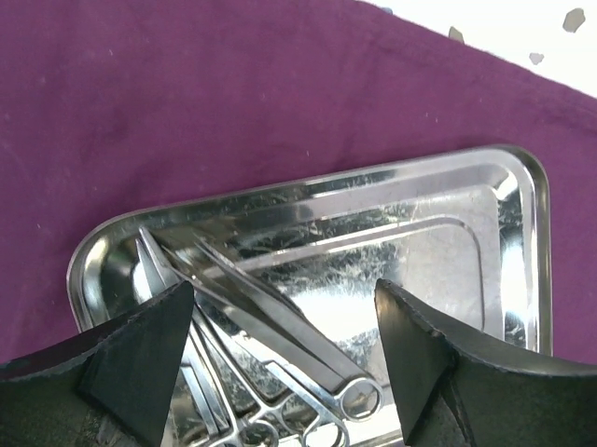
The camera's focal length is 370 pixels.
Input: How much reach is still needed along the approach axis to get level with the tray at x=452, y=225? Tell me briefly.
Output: Roughly 0.055 m ahead of the tips.
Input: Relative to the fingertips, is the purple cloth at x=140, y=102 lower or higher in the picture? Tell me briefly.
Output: The purple cloth at x=140, y=102 is higher in the picture.
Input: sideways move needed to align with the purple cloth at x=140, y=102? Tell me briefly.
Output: Should be 0.064 m to the left.
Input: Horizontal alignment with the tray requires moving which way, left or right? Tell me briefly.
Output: Looks like right.
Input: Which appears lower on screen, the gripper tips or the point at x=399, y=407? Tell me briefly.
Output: The point at x=399, y=407 is lower in the camera image.
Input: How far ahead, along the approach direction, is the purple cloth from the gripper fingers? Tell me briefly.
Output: Estimated 0.067 m.
